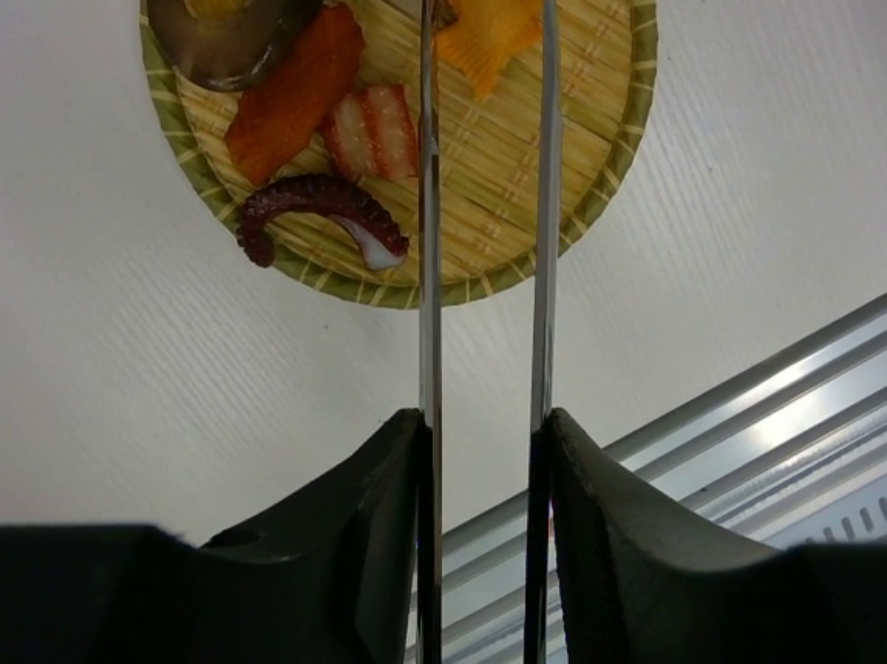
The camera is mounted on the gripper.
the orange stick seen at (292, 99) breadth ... 2.2 cm
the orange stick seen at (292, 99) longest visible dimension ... 6.2 cm
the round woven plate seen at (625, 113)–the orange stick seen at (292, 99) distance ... 12.0 cm
